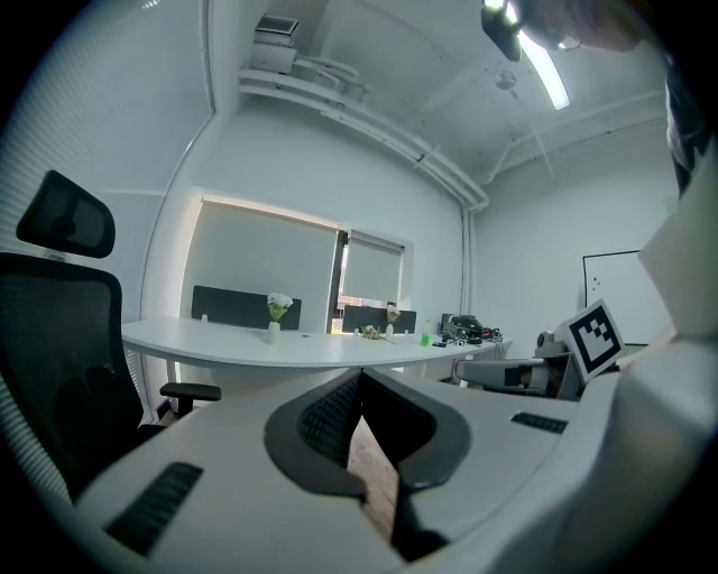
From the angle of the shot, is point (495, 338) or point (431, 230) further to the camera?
point (431, 230)

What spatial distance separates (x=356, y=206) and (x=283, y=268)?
0.875m

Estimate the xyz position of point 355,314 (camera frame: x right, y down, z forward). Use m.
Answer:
(-0.030, 0.233, 1.362)

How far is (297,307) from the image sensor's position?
3.930ft

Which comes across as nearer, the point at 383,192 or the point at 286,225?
the point at 286,225

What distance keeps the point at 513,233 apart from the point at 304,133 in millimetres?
2863

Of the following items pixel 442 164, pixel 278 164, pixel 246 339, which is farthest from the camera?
pixel 442 164

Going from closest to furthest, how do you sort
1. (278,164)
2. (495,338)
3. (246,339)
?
1. (246,339)
2. (278,164)
3. (495,338)

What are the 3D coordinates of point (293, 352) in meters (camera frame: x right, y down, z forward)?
(-0.317, 0.324, 0.760)

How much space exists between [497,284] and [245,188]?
10.031ft

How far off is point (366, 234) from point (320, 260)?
1.842 ft

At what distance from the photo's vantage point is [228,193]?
102.9cm

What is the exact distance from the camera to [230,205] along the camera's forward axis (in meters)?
1.139

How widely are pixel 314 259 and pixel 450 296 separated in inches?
68.42

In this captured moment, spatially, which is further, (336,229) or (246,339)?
(336,229)

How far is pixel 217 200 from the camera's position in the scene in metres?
1.074

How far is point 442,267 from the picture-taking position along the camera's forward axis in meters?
2.005

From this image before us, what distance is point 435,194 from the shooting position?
2061 millimetres

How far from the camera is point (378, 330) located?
134.0 centimetres

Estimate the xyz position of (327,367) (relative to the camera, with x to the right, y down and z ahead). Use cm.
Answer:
(-14.3, 36.7, 71.2)

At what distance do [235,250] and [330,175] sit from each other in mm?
1077

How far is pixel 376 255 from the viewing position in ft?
5.812

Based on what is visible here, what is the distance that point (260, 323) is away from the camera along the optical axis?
1.087m
